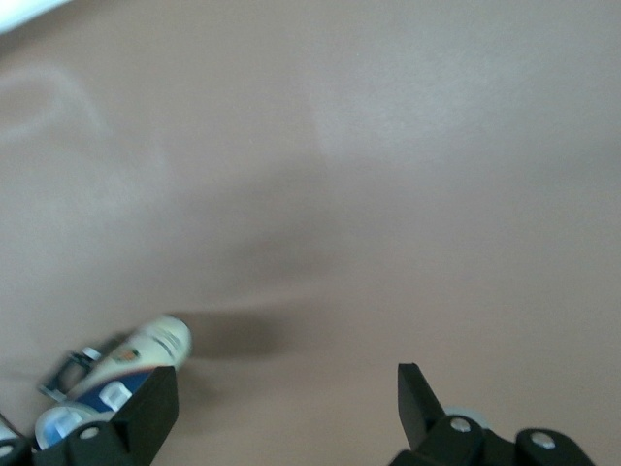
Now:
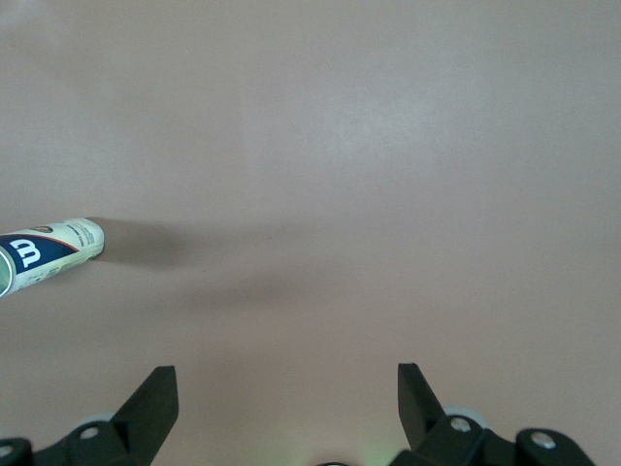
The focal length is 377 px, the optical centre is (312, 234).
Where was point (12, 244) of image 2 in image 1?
[103, 399]
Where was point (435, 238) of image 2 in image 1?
[592, 283]
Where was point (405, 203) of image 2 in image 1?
[548, 246]
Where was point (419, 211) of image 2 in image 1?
[568, 252]
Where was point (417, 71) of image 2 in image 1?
[551, 75]
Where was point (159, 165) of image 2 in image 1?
[238, 245]
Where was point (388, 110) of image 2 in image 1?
[515, 133]
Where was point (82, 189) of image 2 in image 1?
[157, 284]
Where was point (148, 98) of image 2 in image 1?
[213, 171]
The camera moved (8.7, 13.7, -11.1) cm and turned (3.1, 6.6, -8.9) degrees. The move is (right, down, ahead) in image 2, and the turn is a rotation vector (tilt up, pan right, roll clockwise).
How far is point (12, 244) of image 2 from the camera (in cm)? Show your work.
Match in image 1: (103, 399)
Lens distortion: small
With the camera's turn undone = (103, 399) rotated by (-3.1, -6.6, 8.9) degrees = (8, 396)
Shift in y = 396 - 244 = 152 px
Pixels from centre = 396 - 234 = 162 px
Depth = (focal length · move down - pixels from centre · move ahead) / shift = (377 · 13.7 - 162 · (-11.1)) / 152 = (5164.9 - (-1798.2)) / 152 = 6963.1 / 152 = 45.8 cm
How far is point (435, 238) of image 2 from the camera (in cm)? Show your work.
Match in image 1: (592, 283)
Lens distortion: small
With the camera's turn undone = (592, 283) rotated by (-3.1, -6.6, 8.9) degrees = (521, 337)
Shift in y = 337 - 238 = 99 px
Pixels from centre = 337 - 234 = 103 px
Depth = (focal length · move down - pixels from centre · move ahead) / shift = (377 · 13.7 - 103 · (-11.1)) / 99 = (5164.9 - (-1143.3)) / 99 = 6308.2 / 99 = 63.7 cm
